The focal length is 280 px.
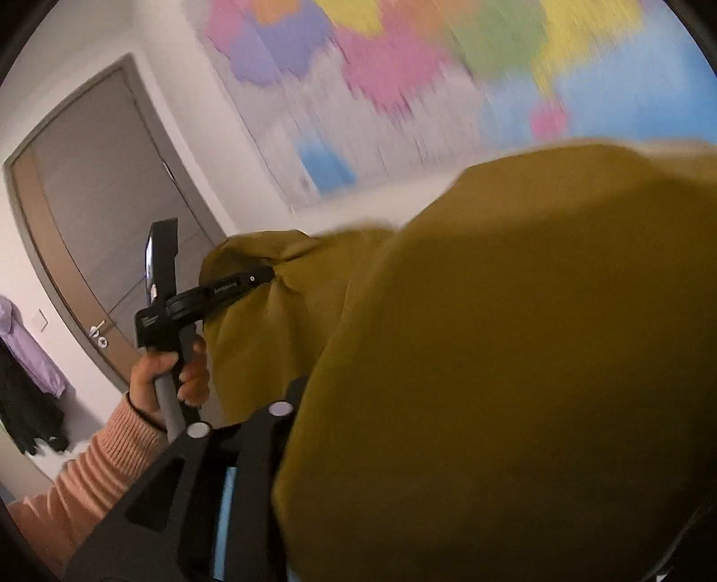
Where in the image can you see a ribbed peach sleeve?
(103, 466)

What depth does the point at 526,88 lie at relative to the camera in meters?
0.129

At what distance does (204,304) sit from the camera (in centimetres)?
22.3

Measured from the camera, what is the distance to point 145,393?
193 millimetres

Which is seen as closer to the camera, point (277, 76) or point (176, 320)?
point (176, 320)

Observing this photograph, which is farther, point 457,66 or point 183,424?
point 183,424

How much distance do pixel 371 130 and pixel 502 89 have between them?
0.158 meters

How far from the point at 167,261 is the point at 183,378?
0.109 metres

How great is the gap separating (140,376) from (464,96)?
1.264 ft

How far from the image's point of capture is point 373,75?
0.688 ft

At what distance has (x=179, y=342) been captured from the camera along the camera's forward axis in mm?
212

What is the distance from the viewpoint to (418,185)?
0.918 feet

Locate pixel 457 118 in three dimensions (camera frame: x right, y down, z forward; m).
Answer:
(0.085, -0.151, 0.191)

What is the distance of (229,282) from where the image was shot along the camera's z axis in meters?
0.245

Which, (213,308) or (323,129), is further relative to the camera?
(323,129)

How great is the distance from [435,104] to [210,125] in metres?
0.663

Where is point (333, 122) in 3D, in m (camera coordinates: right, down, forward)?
(-0.033, -0.215, 0.297)

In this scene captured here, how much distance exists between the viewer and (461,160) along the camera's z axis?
220mm

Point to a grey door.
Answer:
(103, 215)
